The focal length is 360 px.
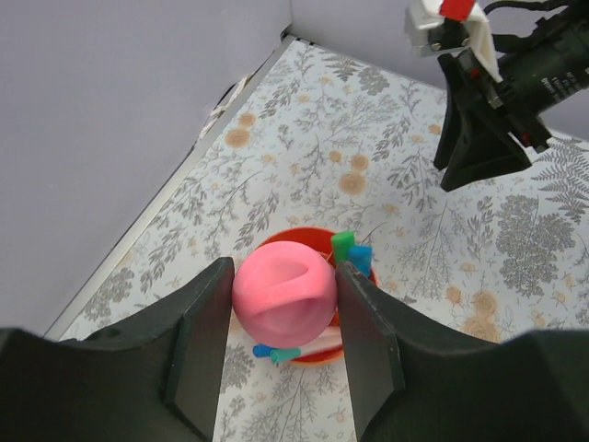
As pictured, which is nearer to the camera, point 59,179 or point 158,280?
point 59,179

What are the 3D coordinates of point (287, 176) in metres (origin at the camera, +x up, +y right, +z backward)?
(0.074, 0.000, -0.558)

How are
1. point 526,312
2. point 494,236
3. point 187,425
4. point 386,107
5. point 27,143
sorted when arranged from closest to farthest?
point 187,425
point 27,143
point 526,312
point 494,236
point 386,107

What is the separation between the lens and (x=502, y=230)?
0.506m

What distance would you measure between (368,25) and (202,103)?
328 mm

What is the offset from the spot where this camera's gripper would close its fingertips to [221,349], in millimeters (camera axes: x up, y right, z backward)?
(-25, -21, 26)

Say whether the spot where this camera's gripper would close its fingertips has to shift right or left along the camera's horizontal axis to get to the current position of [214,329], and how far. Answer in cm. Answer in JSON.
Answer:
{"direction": "left", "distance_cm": 2.1}

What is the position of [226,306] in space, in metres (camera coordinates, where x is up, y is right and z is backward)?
(-0.030, -0.022, -0.131)

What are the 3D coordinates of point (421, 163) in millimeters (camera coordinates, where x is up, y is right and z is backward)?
(94, 208, -560)

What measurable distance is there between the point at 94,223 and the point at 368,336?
487 millimetres

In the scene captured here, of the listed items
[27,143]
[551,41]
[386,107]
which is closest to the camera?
[551,41]

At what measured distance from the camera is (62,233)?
0.443 metres

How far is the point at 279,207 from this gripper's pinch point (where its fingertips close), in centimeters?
38.8

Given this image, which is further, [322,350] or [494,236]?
[494,236]

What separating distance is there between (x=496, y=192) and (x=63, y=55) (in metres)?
0.575

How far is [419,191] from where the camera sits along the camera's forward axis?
21.18 inches

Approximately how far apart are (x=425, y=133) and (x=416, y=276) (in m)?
0.246

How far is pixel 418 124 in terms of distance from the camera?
0.593 m

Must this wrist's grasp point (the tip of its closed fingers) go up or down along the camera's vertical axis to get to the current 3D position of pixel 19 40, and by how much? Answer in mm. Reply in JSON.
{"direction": "up", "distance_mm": 178}

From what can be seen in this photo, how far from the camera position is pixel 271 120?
0.608 m

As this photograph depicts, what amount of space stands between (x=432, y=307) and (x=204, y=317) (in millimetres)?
429

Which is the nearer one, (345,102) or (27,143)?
(27,143)

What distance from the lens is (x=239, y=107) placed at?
64.2cm

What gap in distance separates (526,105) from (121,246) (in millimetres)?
511

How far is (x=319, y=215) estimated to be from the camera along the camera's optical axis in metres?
0.527

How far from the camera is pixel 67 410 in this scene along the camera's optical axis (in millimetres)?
44

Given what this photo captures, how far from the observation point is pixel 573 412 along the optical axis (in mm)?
30
